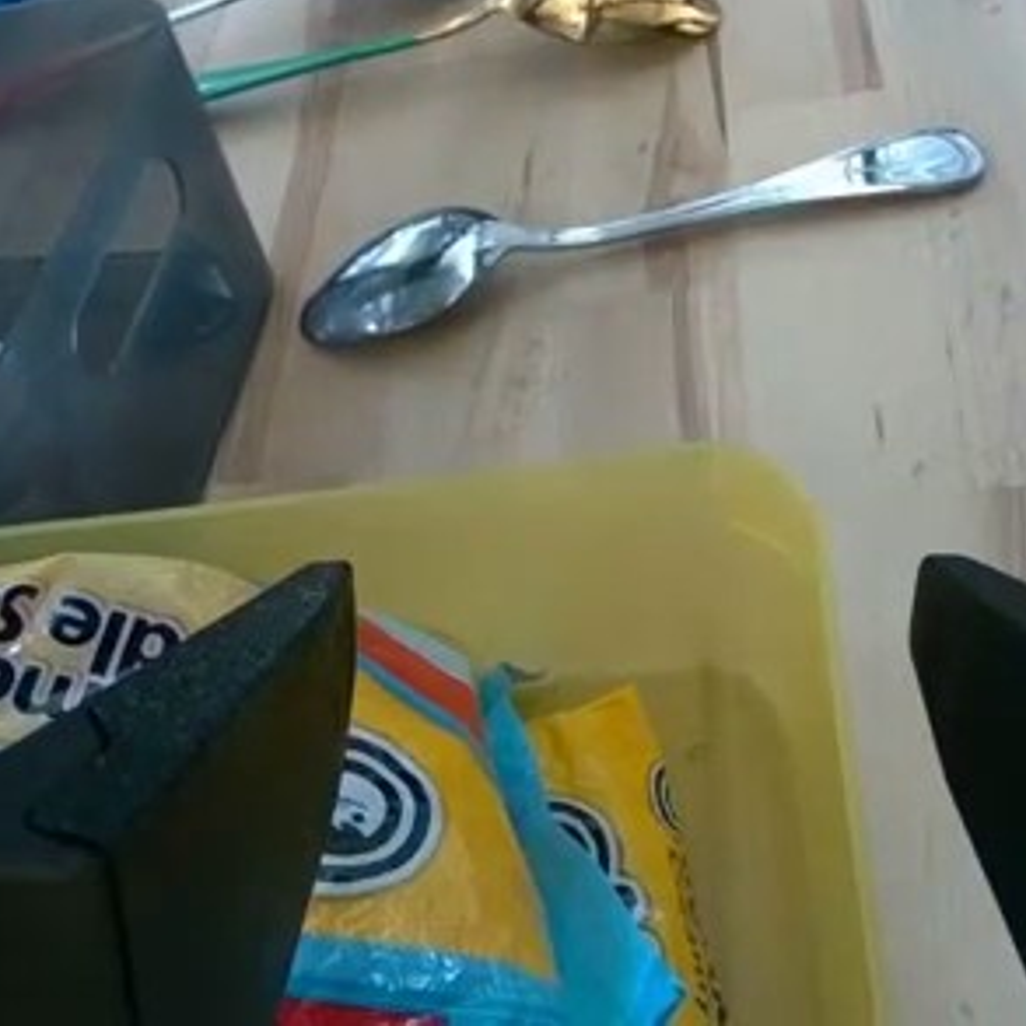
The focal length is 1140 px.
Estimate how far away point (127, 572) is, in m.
0.152
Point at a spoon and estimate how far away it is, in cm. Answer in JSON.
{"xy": [404, 278], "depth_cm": 29.5}
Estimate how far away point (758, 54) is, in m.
0.327
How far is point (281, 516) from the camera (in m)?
0.188
